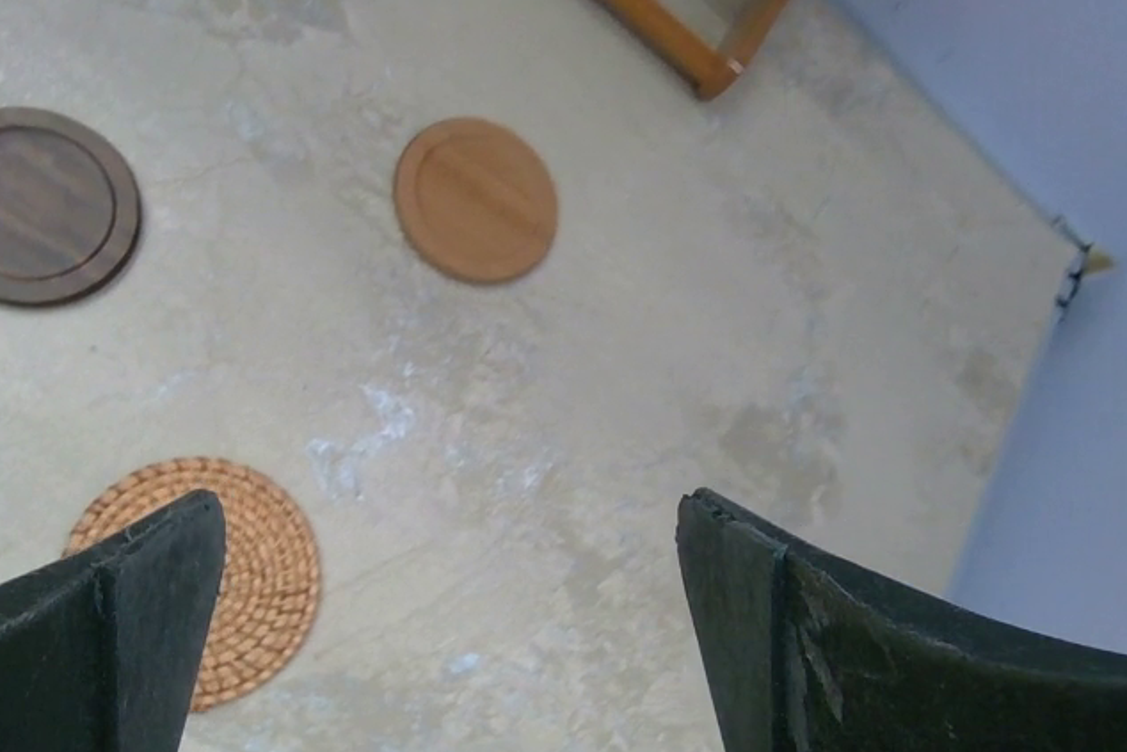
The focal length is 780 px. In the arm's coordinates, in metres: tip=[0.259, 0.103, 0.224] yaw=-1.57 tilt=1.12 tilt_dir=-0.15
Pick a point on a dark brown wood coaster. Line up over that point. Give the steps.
Dark brown wood coaster: at (22, 203)
Spot straight below the gripper: (311, 546)
Offset right in the image: about -0.131 m
Offset up in the image: about 0.143 m
Image right, in the arm's axes = (cos(yaw), sin(yaw)) = (cos(-1.57), sin(-1.57)) = (0.001, -1.000)
Image up, in the arm's axes = (-sin(yaw), cos(yaw)) = (1.000, 0.001)
Move = offset right * image right + offset up * image up = -0.131 * (0.001, -1.000) + 0.143 * (1.000, 0.001) = (0.143, 0.131) m
New position = tip + move = (0.259, 0.103) + (0.143, 0.131) = (0.402, 0.234) m
Distance to move = sqrt(0.143^2 + 0.131^2) = 0.194 m
Lined up before moving (within 0.02 m)? 0.194 >= 0.02, so no
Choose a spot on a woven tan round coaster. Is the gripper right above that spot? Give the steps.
Woven tan round coaster: at (269, 589)
Spot straight below the gripper: (311, 546)
Offset right in the image: about -0.018 m
Offset up in the image: about -0.019 m
Image right, in the arm's axes = (cos(yaw), sin(yaw)) = (cos(-1.57), sin(-1.57)) = (0.001, -1.000)
Image up, in the arm's axes = (-sin(yaw), cos(yaw)) = (1.000, 0.001)
Move = offset right * image right + offset up * image up = -0.018 * (0.001, -1.000) + (-0.019) * (1.000, 0.001) = (-0.019, 0.018) m
New position = tip + move = (0.259, 0.103) + (-0.019, 0.018) = (0.240, 0.121) m
Distance to move = sqrt((-0.019)^2 + 0.018^2) = 0.026 m
Lined up (within 0.02 m)? 0.026 >= 0.02, so no
